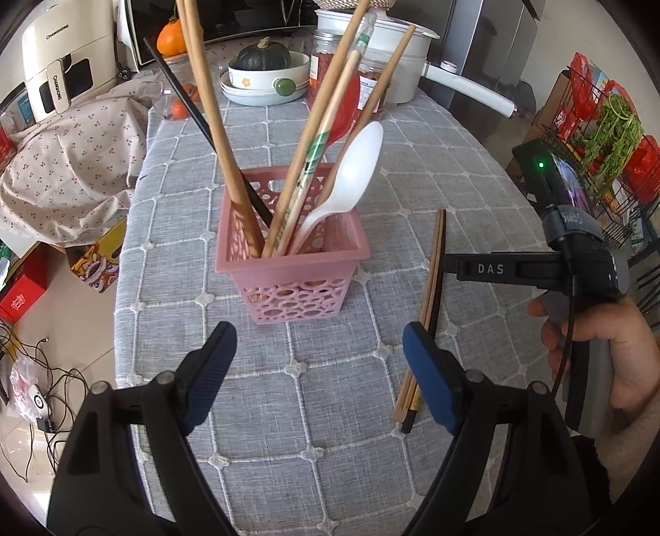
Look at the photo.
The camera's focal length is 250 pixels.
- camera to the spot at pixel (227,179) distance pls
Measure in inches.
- 5.1 inches.
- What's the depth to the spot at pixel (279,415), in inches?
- 6.4 inches.
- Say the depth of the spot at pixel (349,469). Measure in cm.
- 14.1 centimetres.
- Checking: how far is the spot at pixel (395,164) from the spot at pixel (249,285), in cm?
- 27.5 centimetres.
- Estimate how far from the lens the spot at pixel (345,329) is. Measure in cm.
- 20.3 centimetres.
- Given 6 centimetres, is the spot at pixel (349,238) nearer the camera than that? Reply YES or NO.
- NO.
